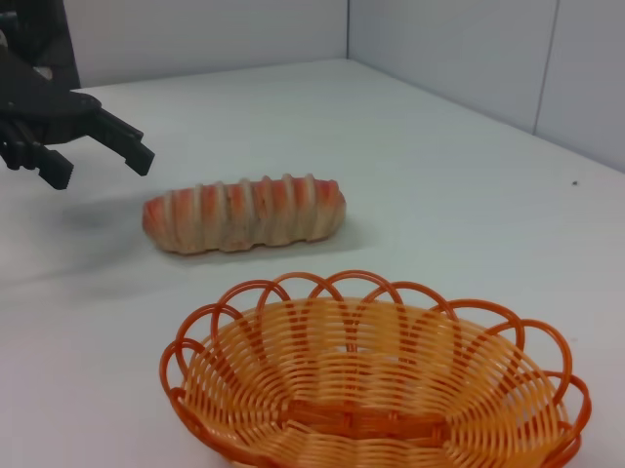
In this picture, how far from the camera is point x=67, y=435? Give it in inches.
11
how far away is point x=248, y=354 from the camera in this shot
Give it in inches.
11
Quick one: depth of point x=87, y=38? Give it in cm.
81
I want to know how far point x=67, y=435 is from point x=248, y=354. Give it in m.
0.09
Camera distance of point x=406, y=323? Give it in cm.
30
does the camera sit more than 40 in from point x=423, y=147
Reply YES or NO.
NO
